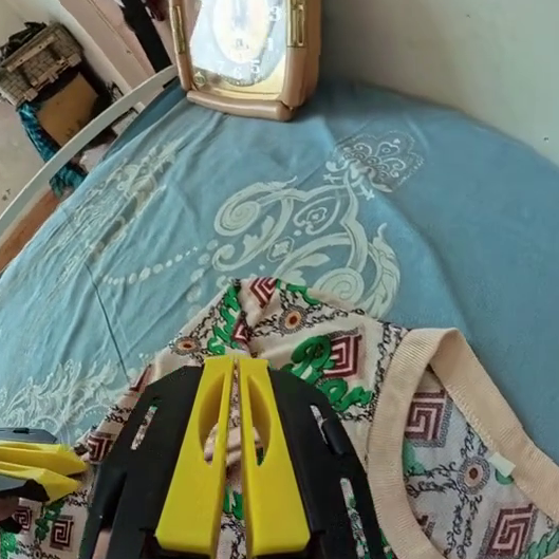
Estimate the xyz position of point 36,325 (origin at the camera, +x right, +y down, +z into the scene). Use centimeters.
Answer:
(-43.8, 5.6, 42.2)

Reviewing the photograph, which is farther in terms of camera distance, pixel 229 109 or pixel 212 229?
pixel 229 109

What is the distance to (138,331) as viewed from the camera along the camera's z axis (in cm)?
33.3

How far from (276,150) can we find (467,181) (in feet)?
0.895

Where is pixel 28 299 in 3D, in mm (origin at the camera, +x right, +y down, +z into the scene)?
(-523, 6, 488)

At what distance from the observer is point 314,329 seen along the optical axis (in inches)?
10.42

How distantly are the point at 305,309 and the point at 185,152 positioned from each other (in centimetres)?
44.0

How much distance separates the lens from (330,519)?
0.053 metres

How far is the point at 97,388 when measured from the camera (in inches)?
11.90

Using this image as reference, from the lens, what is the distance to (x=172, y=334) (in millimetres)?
314

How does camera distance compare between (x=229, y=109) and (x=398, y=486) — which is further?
(x=229, y=109)

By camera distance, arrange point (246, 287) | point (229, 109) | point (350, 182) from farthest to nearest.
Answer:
point (229, 109) → point (350, 182) → point (246, 287)

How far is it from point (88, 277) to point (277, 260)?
0.328 metres

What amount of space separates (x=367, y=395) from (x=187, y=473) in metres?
0.189

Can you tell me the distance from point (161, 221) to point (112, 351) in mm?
217

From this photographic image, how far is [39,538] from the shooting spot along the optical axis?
0.189 metres

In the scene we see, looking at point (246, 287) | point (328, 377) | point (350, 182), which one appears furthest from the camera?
point (350, 182)

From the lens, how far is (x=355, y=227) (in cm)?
32.7

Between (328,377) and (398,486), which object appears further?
(328,377)

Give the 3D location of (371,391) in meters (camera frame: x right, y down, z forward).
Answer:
(0.075, 0.084, 0.219)

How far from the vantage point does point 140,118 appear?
0.787 metres

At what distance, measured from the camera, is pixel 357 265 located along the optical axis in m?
0.298

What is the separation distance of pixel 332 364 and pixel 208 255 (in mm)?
208
